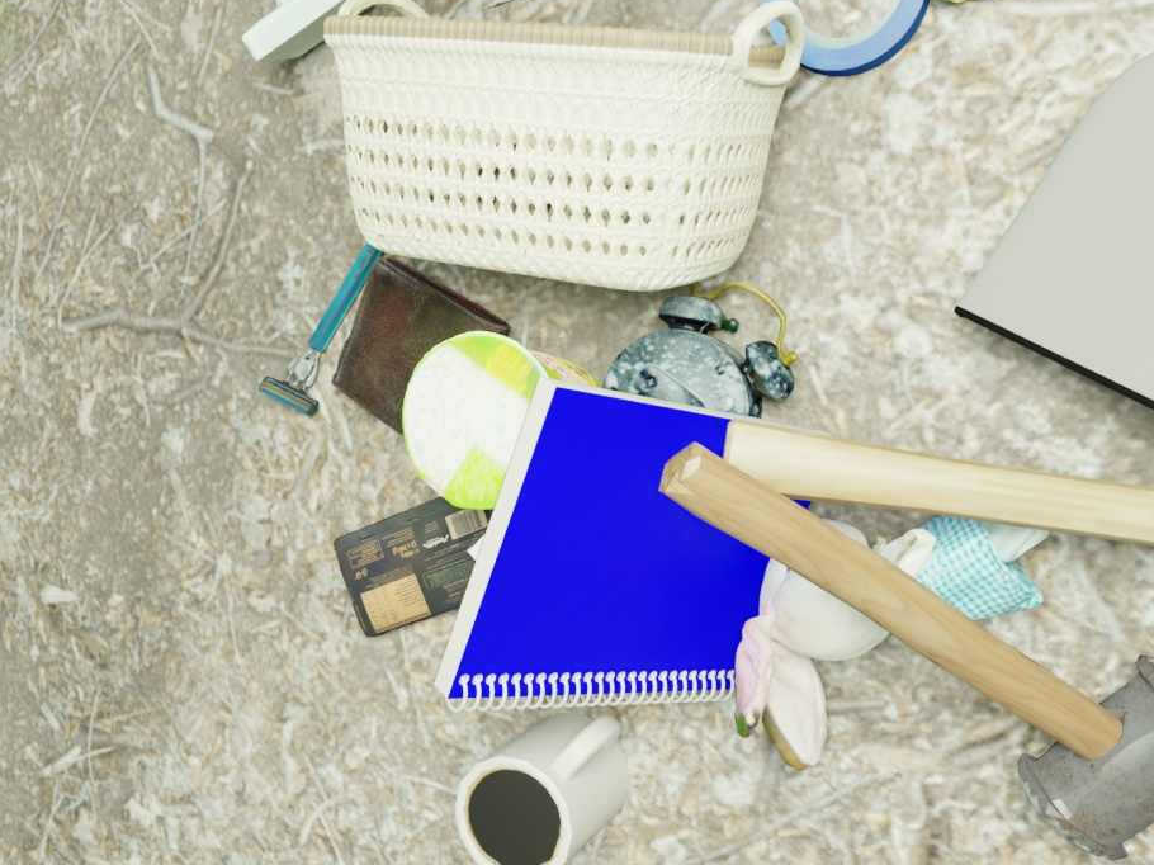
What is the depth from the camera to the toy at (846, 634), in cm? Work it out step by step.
Opposite edges: (740, 736), (1029, 528)
Actual span across the view ~ 18.7 cm
Apparent span = sqrt((1029 - 740)**2 + (736 - 528)**2) = 356 px
Focal length ~ 1160 px
Distance from the camera = focal length * actual span / apparent span = 1160 * 18.7 / 356 = 60.9 cm
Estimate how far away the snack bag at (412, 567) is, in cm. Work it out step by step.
Opposite edges: (340, 569), (490, 514)
Actual span across the view ~ 10.6 cm
Apparent span = sqrt((490 - 340)**2 + (569 - 514)**2) = 160 px
Distance from the camera = focal length * actual span / apparent span = 1160 * 10.6 / 160 = 76.8 cm
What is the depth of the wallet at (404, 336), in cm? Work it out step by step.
Opposite edges: (448, 288), (372, 415)
Actual span across the view ~ 9.7 cm
Apparent span = sqrt((448 - 372)**2 + (415 - 288)**2) = 148 px
Distance from the camera = focal length * actual span / apparent span = 1160 * 9.7 / 148 = 76.0 cm
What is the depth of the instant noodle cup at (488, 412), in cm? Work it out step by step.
Opposite edges: (574, 363), (452, 506)
Actual span across the view ~ 11.1 cm
Apparent span = sqrt((574 - 452)**2 + (506 - 363)**2) = 188 px
Distance from the camera = focal length * actual span / apparent span = 1160 * 11.1 / 188 = 68.5 cm
